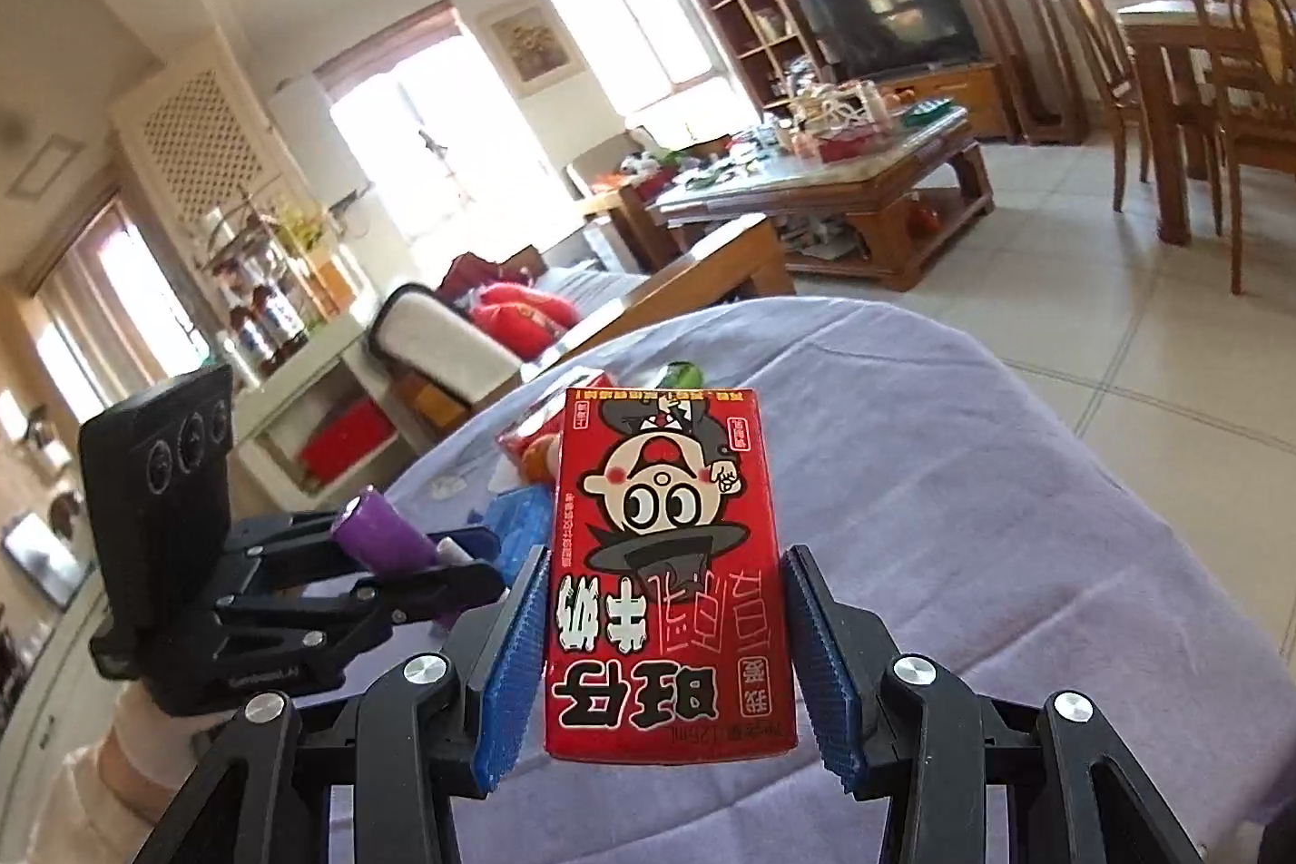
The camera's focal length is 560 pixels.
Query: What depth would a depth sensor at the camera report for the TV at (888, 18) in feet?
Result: Looks like 8.3 feet.
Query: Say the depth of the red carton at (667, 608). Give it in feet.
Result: 0.3 feet, roughly.
